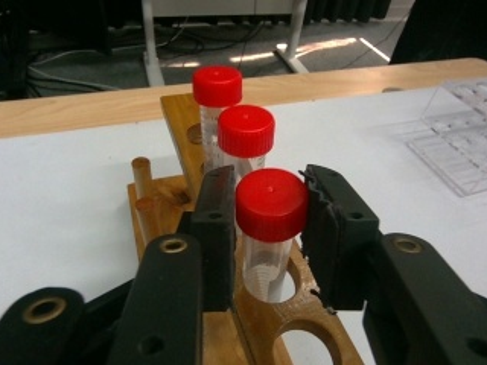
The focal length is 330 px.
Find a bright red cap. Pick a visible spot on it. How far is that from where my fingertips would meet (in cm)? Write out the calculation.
Where the fingertips would meet: pixel (267, 205), depth ~ 11.4 cm
Bright red cap: pixel (215, 79), depth ~ 13.4 cm
Forward = object depth - fingertip depth = 13.4 - 11.4 = 2.0 cm
Right of the fingertips ~ -1.9 cm
Down from the fingertips ~ -4.9 cm
Total distance = sqrt(forward**2 + right**2 + down**2) = sqrt(2.0**2 + (-1.9)**2 + (-4.9)**2) = 5.6 cm
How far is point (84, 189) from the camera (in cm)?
26.0
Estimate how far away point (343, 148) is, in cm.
32.8
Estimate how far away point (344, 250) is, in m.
0.072
